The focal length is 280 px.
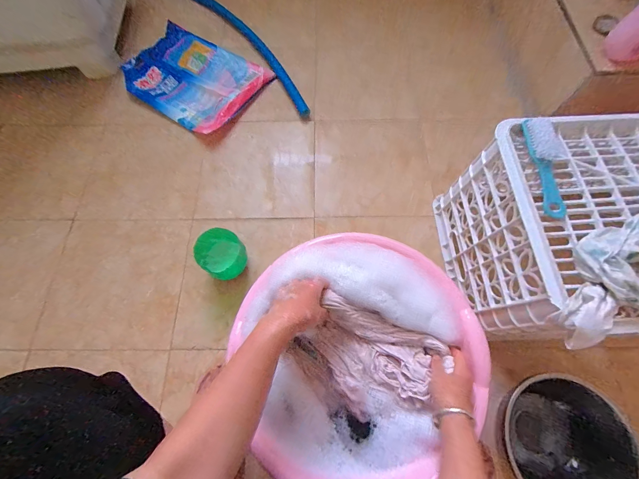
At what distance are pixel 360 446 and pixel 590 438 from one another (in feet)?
1.337

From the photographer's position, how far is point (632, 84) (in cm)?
67.7

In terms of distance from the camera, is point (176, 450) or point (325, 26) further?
point (325, 26)

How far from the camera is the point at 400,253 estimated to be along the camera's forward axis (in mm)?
482

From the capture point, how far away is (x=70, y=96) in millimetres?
780

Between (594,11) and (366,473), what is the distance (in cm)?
111.5

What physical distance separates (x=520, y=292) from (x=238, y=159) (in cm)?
68.1

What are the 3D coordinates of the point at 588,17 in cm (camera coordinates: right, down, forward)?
(66.5, -55.0, 69.5)

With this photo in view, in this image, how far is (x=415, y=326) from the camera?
456mm

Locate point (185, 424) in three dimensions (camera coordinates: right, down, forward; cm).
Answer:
(-12.8, 17.7, 26.8)

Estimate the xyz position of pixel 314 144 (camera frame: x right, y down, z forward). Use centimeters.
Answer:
(-1.4, -26.1, 77.1)

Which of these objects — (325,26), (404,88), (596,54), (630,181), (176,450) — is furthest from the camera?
(325,26)

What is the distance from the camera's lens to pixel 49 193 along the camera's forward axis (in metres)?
0.772

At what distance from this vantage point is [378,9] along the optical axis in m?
0.982

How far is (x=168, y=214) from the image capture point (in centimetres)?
70.7

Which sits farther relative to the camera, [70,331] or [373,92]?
[373,92]

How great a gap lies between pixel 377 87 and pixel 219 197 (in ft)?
1.960

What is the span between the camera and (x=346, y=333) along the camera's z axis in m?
0.485

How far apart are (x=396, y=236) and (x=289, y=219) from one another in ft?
0.876

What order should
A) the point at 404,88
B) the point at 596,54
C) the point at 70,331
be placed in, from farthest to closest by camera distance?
the point at 404,88
the point at 596,54
the point at 70,331

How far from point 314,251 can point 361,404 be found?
0.846 feet

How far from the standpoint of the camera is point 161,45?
924 mm
